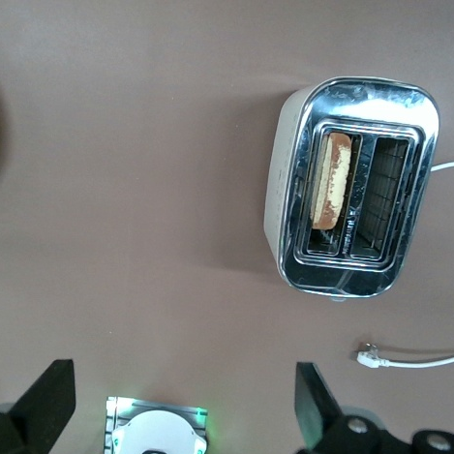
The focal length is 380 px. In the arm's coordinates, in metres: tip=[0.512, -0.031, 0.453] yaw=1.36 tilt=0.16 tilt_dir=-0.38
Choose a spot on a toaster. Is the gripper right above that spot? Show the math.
Toaster: pixel (356, 137)
Spot straight below the gripper: (211, 192)
Error right in the picture ≈ 0.165 m
Error up in the picture ≈ 0.089 m
Picture right, in the arm's axes = (cos(yaw), sin(yaw)) = (cos(1.36), sin(1.36)) = (0.209, 0.978)
Picture up, in the arm's axes = (-sin(yaw), cos(yaw)) = (-0.978, 0.209)
Move = error right × picture right + error up × picture up = 0.165 × (0.209, 0.978) + 0.089 × (-0.978, 0.209) = (-0.053, 0.180) m
Target = tip + move = (0.512, -0.031) + (-0.053, 0.180) = (0.459, 0.149) m
Distance to move = √((-0.053)² + 0.180²) = 0.188 m
Lined up (within 0.02 m)? 0.188 ≥ 0.02, so no
